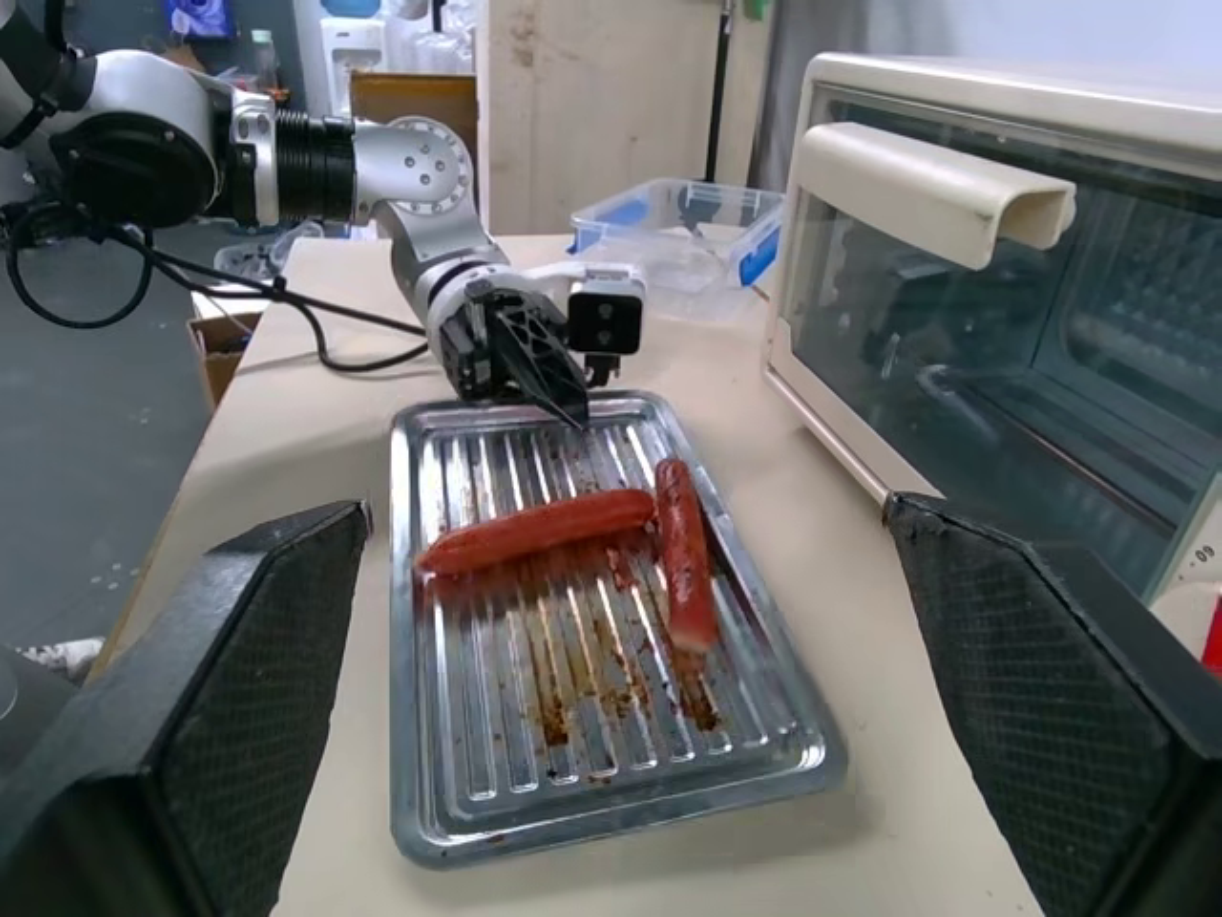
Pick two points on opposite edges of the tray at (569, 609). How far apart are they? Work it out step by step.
True span: about 15.5 cm
Edges: (393, 645), (754, 572)
Span in the image = sqrt((754 - 393)^2 + (645 - 572)^2) = 368 px
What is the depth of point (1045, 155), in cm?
29.3
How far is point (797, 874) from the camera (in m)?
0.236
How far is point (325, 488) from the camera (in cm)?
37.5
